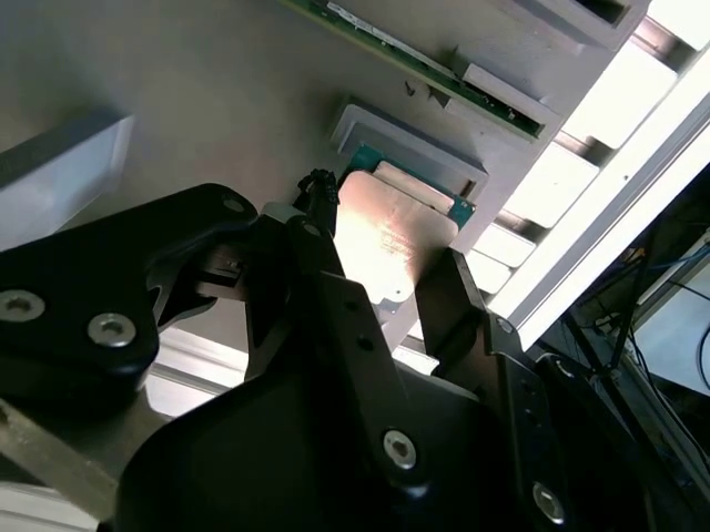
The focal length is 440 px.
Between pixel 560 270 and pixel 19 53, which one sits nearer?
pixel 19 53

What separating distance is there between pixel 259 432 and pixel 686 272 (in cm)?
127.0

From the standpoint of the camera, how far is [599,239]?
0.193 metres

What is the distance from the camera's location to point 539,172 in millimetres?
175

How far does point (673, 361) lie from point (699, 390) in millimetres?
179

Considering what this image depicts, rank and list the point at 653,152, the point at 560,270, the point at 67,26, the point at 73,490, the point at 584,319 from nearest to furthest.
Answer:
the point at 73,490, the point at 67,26, the point at 653,152, the point at 560,270, the point at 584,319

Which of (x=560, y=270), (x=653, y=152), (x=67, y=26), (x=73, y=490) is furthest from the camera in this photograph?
(x=560, y=270)

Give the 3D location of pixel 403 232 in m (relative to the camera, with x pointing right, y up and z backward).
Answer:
(0.017, 0.010, -0.150)

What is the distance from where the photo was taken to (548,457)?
3.07 inches

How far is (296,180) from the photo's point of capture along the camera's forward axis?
0.171 metres

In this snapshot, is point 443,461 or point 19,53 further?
point 19,53

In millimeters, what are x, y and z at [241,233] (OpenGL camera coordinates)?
(-27, 7, -107)

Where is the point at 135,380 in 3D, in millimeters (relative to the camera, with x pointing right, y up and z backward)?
(-33, -18, -66)

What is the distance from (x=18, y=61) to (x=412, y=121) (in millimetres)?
137

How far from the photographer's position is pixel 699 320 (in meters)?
1.124

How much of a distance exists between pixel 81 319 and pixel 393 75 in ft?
0.407

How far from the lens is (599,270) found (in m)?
0.202

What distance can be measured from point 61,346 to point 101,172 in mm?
117

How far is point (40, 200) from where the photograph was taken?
123 millimetres

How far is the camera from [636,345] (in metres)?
1.141

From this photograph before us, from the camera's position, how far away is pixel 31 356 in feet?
0.193

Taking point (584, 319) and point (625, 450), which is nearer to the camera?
point (625, 450)

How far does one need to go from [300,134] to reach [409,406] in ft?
0.384
